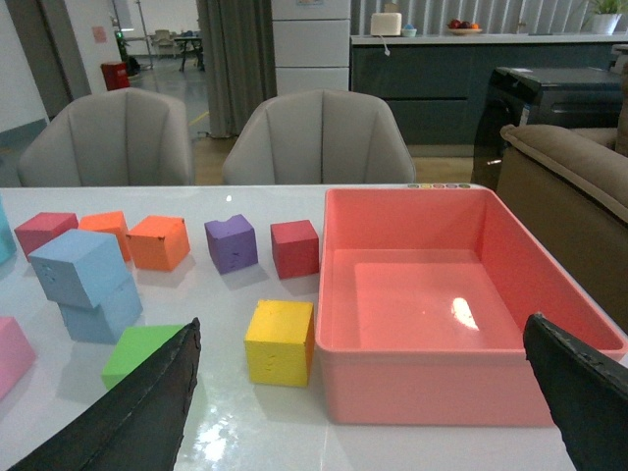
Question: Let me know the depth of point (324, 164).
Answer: 1090 millimeters

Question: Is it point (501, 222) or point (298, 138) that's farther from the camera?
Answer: point (298, 138)

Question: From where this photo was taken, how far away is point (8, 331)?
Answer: 398 millimeters

